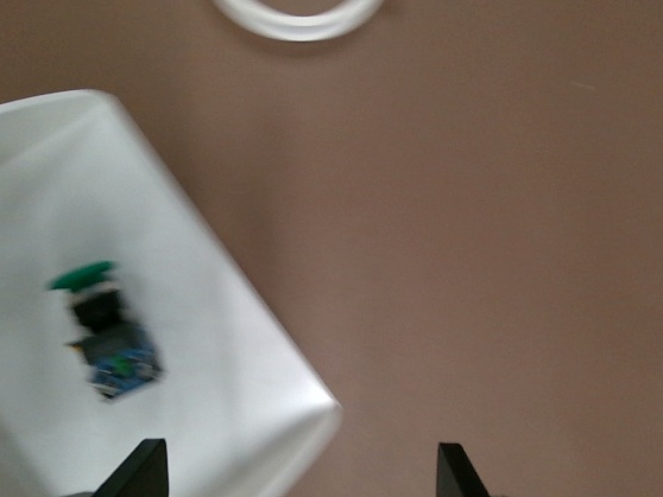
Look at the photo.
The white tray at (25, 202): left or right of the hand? left
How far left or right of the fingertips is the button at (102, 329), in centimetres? 13.6 to the left
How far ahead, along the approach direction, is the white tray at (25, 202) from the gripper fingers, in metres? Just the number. 0.138
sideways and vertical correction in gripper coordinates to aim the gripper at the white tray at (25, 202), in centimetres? 18.5 to the left; 9.8 up
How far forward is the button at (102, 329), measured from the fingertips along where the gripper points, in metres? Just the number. 0.130
